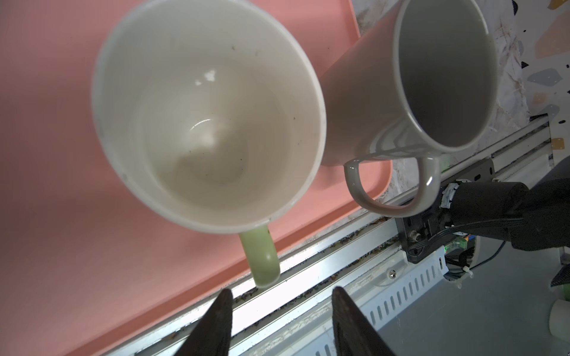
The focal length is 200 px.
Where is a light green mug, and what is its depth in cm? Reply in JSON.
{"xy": [193, 45], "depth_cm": 8.5}
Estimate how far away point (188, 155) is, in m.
0.154
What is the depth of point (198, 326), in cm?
7.1
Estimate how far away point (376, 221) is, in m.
0.241
